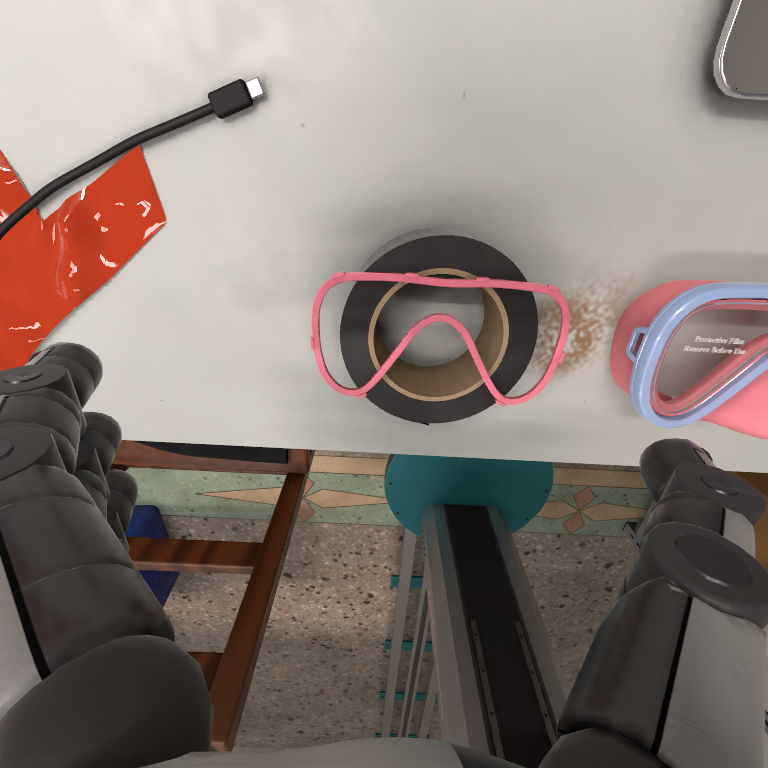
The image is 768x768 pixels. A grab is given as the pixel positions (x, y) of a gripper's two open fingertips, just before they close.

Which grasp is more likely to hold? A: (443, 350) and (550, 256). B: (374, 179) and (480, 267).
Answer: A

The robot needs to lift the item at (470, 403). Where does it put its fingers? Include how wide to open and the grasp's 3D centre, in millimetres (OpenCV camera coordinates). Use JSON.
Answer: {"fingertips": [[445, 340], [517, 253]], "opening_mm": 67, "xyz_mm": [60, -53, 236]}

